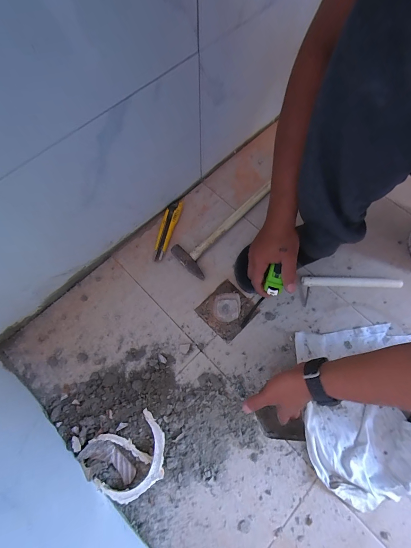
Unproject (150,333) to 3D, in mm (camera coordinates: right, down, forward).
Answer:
(-117, 127, 537)

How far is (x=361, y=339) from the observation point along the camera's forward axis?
0.528 meters

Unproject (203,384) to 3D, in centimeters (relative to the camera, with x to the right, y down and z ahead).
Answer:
(-0.4, 21.9, 50.1)

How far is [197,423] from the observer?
0.474m

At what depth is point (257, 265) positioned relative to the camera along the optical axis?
0.464 m

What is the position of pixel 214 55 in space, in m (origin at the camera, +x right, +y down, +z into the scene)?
(0.015, -0.359, 0.417)

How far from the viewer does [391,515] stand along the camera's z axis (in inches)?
17.16

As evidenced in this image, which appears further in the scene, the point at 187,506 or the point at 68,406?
the point at 68,406

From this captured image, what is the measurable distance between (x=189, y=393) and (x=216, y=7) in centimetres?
62.8

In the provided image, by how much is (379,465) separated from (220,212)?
601mm

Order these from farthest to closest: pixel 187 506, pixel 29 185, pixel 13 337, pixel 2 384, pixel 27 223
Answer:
pixel 13 337, pixel 2 384, pixel 187 506, pixel 27 223, pixel 29 185

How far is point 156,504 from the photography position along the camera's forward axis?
43.8cm

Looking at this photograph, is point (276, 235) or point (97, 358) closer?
point (276, 235)

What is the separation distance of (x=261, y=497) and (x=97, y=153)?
0.634m

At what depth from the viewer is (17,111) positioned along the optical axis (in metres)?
0.264

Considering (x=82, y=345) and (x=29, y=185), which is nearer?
(x=29, y=185)

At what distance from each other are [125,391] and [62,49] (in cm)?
50.6

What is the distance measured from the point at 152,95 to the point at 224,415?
22.02 inches

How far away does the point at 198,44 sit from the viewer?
381 millimetres

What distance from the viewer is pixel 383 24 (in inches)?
6.94

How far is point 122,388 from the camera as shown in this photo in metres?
0.496

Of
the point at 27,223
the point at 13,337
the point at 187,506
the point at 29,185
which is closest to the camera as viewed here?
the point at 29,185

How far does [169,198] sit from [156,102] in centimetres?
24.1
